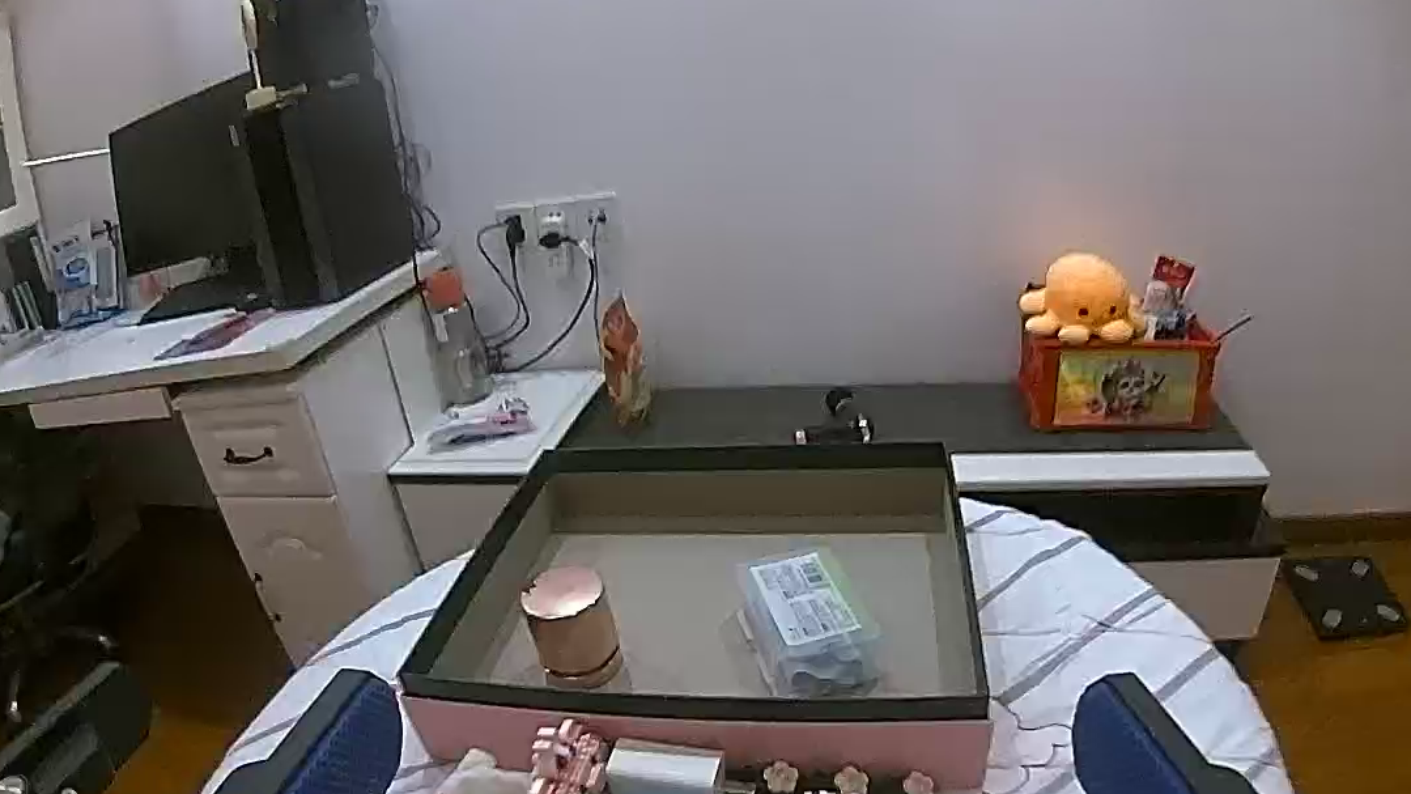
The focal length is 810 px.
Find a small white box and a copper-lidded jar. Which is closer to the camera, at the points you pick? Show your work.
Small white box: at (663, 786), depth ≈ 32.8 cm
Copper-lidded jar: at (568, 615), depth ≈ 40.0 cm
Comparison: 32.8 < 40.0
Answer: small white box
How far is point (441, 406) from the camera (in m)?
1.504
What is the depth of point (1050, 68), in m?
1.203
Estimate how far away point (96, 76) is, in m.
1.447
